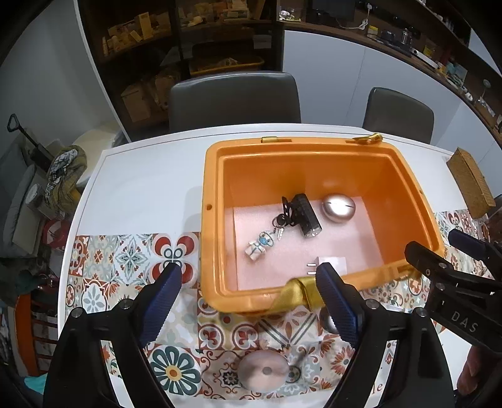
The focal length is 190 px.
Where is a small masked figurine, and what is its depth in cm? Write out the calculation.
Pixel: (255, 249)
Endpoints: (248, 255), (271, 235)
Span in pixels = √((271 - 248)² + (255 - 235)²) = 30 px
True span ≈ 4.7 cm
Distance from the camera = focal length × true span / span in pixels = 190 × 4.7 / 30 = 29.8 cm
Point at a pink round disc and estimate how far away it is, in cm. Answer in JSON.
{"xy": [264, 370], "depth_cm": 19.3}
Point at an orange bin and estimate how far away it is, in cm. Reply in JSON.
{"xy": [248, 173], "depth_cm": 26.4}
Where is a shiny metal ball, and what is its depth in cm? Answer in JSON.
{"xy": [339, 207], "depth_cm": 30.5}
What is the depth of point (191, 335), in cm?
24.7
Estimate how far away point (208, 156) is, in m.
0.220
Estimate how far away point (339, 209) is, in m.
0.304
